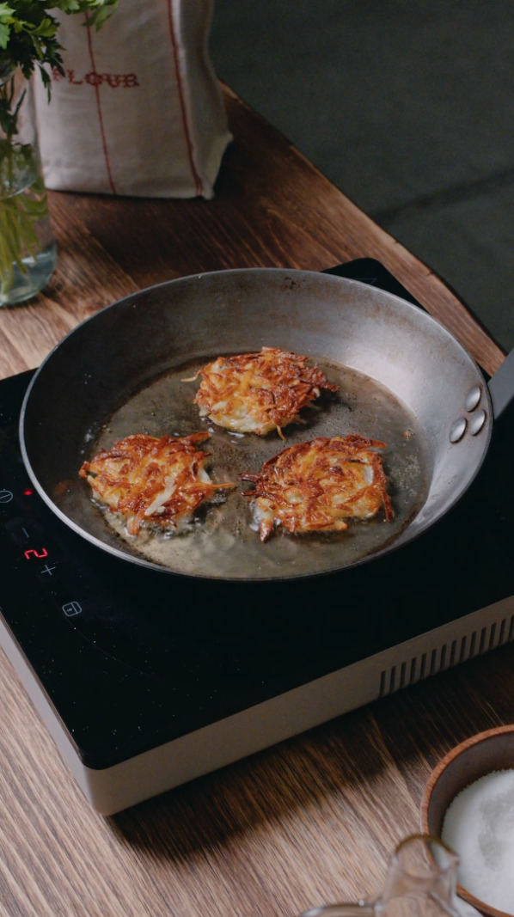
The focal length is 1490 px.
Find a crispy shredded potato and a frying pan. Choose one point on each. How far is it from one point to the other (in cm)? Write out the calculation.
Crispy shredded potato: at (152, 479), depth ~ 85.4 cm
Frying pan: at (241, 319), depth ~ 96.4 cm
Offset across the image ~ 11.3 cm
Depth offset = 96.4 - 85.4 = 11.0 cm
Straight-line distance = sqrt(offset across the image**2 + depth offset**2) = sqrt(11.3**2 + 11.0**2) = 15.8 cm
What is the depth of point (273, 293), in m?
0.959
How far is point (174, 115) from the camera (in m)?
1.077
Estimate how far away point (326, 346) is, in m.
0.957
